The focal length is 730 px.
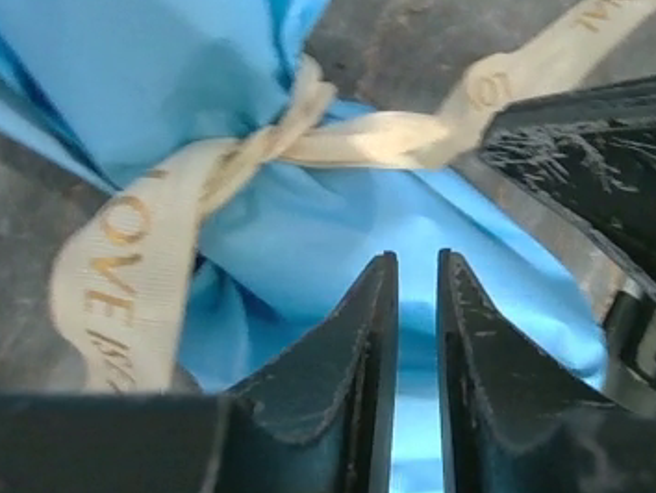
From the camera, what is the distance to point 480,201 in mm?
207

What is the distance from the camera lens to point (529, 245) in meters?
0.211

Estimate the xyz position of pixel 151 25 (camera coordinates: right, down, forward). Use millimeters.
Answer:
(-32, -41, 135)

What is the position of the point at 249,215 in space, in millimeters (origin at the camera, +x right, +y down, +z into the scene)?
(-17, -7, 165)

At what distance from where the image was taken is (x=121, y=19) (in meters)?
0.133

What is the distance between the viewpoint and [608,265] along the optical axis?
0.297 meters

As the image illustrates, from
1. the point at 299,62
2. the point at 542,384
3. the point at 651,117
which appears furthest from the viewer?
the point at 299,62

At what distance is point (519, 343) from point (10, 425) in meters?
0.073

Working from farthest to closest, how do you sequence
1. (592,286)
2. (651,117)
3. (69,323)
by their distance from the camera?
(592,286) → (69,323) → (651,117)

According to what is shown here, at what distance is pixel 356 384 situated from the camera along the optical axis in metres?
0.089

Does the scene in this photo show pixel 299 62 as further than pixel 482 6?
No

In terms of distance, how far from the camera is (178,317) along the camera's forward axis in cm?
15.1

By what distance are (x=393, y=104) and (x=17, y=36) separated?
0.129 m

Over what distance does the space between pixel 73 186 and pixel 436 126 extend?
9.5 cm

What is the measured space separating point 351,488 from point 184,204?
8.2 centimetres

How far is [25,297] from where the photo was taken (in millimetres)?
196

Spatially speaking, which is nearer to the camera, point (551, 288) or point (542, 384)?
point (542, 384)

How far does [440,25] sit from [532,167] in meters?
0.102

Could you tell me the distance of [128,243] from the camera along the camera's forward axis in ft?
0.481

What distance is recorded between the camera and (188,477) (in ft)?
0.122

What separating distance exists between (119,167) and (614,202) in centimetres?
10.5

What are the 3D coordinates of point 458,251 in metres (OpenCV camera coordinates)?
(0.032, 0.001, 0.178)

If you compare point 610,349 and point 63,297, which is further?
point 610,349
